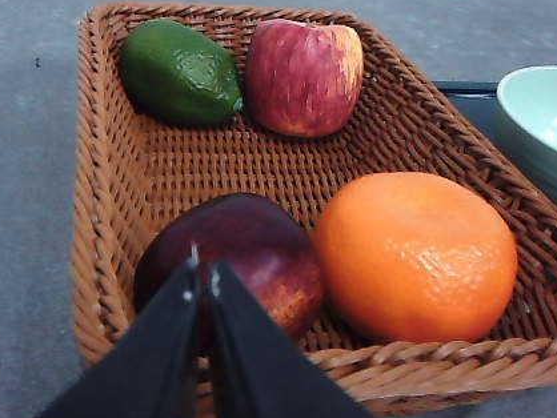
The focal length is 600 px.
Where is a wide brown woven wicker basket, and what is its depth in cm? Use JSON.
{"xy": [143, 171], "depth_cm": 33.0}
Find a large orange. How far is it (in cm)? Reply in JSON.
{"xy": [419, 254], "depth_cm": 21.6}
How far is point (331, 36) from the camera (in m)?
0.34
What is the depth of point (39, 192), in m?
0.33
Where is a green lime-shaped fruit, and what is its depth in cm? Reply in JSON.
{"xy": [179, 75], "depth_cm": 34.8}
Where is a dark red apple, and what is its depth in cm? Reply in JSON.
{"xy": [303, 67], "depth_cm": 33.8}
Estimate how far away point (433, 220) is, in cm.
22.6
